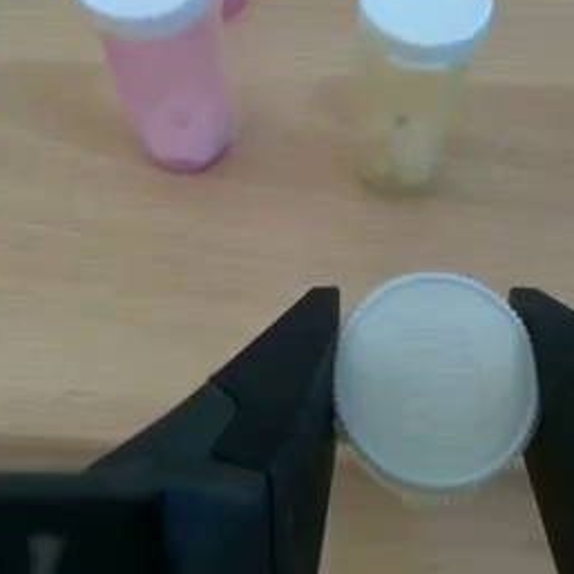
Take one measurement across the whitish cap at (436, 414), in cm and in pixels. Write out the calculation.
Actual size ≈ 2.8 cm
Opposite edges: (436, 273), (436, 501)
Size in the image = 501 - 273 = 228 px
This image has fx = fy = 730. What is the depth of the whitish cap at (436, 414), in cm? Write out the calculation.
Depth = focal length × actual size / size in the image = 730 × 2.8 / 228 = 9.0 cm
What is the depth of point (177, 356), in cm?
16.9
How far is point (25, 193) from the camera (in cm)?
18.7
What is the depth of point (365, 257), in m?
0.181
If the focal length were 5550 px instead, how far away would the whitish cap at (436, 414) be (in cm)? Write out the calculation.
Depth = focal length × actual size / size in the image = 5550 × 2.8 / 228 = 68.2 cm
